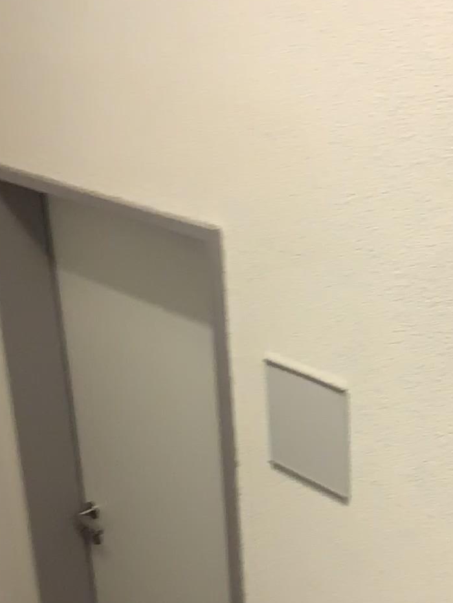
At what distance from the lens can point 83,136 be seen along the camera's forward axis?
2118 mm

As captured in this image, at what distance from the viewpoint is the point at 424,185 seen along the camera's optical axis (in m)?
1.44

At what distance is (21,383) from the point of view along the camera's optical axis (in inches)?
111

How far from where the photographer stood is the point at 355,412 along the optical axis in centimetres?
167

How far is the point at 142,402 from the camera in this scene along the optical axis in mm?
2493

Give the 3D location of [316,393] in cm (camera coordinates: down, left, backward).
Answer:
(15, -15, -173)

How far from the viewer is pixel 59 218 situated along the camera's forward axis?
2.55m

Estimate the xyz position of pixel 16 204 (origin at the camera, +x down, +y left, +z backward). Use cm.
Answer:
(-24, 53, -268)

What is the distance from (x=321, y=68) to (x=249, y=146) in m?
0.22

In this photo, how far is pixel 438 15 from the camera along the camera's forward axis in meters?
1.36

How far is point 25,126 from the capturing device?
230 cm

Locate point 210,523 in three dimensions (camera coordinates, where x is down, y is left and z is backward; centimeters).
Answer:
(51, 4, -236)

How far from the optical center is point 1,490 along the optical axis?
9.62 ft
